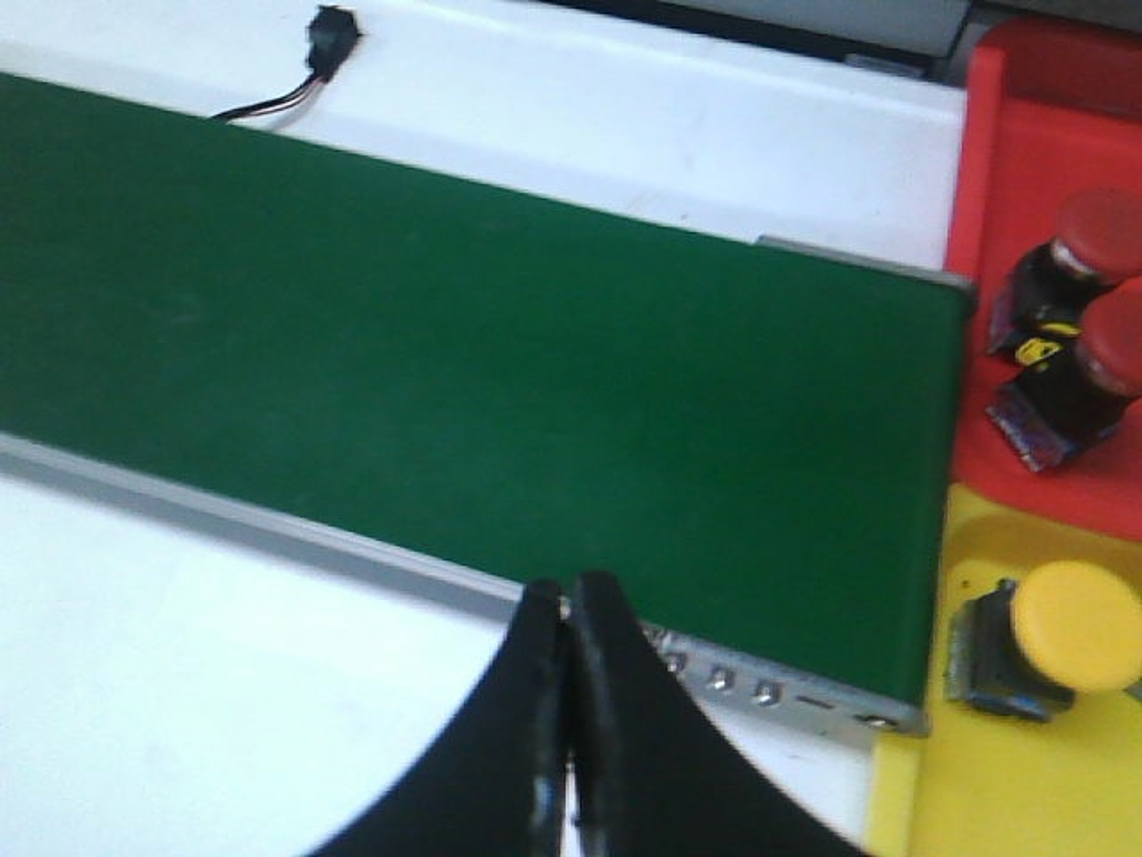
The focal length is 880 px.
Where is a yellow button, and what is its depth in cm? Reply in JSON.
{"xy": [1076, 615], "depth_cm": 25.3}
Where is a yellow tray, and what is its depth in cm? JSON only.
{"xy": [996, 786], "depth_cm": 30.3}
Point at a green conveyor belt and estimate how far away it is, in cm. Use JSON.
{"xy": [502, 382], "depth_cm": 30.1}
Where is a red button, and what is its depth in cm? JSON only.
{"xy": [1100, 218], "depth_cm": 31.6}
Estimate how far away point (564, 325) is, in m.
0.309
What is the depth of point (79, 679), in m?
0.329
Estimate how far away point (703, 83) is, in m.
0.449
